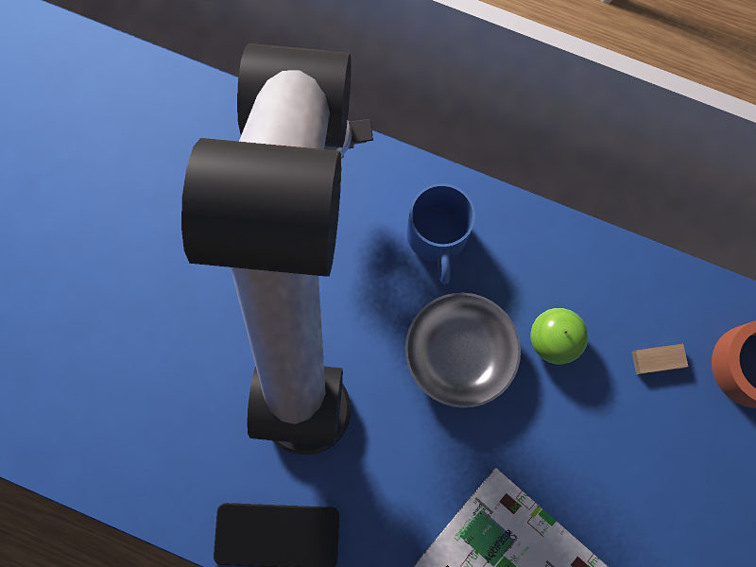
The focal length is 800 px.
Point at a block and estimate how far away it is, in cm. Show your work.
Position in the image: (660, 359)
Opposite edges: (634, 362), (685, 355)
Apparent size = √((685 − 634)² + (362 − 355)²) = 51 px
Real size ≈ 6.3 cm
Distance = focal length × real size ÷ apparent size = 800 × 6.3 ÷ 51 = 98.8 cm
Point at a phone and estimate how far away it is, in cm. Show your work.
Position in the image: (276, 536)
Opposite edges: (215, 533), (337, 538)
Apparent size = √((337 − 215)² + (538 − 533)²) = 122 px
Real size ≈ 14.0 cm
Distance = focal length × real size ÷ apparent size = 800 × 14.0 ÷ 122 = 91.8 cm
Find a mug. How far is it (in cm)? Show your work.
Position in the image: (440, 225)
Opposite edges: (423, 258), (454, 186)
Apparent size = √((454 − 423)² + (258 − 186)²) = 78 px
Real size ≈ 9.5 cm
Distance = focal length × real size ÷ apparent size = 800 × 9.5 ÷ 78 = 97.4 cm
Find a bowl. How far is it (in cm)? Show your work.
Position in the image: (462, 350)
Opposite edges: (405, 350), (520, 350)
Apparent size = 520 − 405 = 115 px
Real size ≈ 13.4 cm
Distance = focal length × real size ÷ apparent size = 800 × 13.4 ÷ 115 = 93.2 cm
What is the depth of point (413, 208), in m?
0.943
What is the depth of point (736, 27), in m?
1.771
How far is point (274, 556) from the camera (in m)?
0.914
